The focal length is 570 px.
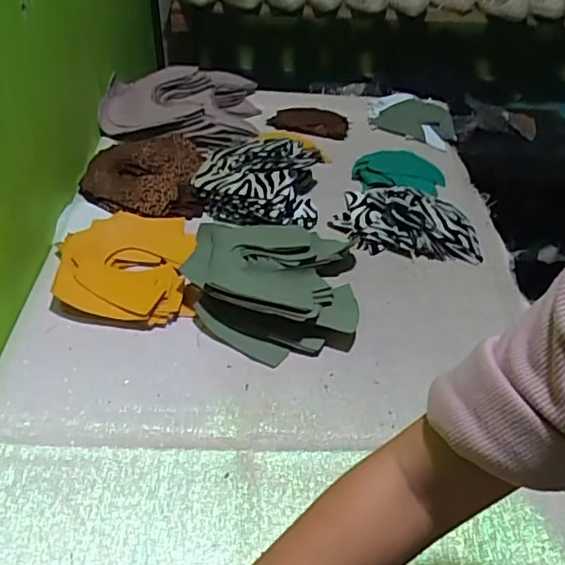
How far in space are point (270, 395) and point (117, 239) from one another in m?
0.299

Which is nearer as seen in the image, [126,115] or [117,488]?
[117,488]

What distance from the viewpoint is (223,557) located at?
48.2 centimetres

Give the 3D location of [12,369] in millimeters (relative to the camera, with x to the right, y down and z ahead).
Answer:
(-284, 91, 595)

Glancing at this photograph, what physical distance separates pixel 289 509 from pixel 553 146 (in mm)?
1128

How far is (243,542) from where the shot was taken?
0.491 metres

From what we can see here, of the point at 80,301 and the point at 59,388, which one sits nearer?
the point at 59,388

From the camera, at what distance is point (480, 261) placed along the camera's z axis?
791 millimetres

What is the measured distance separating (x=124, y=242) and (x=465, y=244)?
46.2 centimetres

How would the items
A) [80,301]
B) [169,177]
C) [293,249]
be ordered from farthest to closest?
[169,177] → [293,249] → [80,301]

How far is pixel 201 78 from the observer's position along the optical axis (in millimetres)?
1013

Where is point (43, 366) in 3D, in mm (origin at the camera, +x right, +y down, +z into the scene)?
(-256, 90, 607)

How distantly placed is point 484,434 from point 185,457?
1.071ft

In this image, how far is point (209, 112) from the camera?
950 millimetres

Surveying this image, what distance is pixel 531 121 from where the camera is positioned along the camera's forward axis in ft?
4.387

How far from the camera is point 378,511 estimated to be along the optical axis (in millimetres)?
343

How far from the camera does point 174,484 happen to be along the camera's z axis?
52.4cm

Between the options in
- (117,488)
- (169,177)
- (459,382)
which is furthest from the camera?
(169,177)

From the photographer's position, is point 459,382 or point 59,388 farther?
point 59,388

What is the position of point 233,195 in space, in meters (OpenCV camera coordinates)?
(-0.069, -0.123, 0.804)

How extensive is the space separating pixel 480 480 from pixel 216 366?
342mm

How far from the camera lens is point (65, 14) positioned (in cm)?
88.2

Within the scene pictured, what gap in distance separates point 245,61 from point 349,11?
356 mm
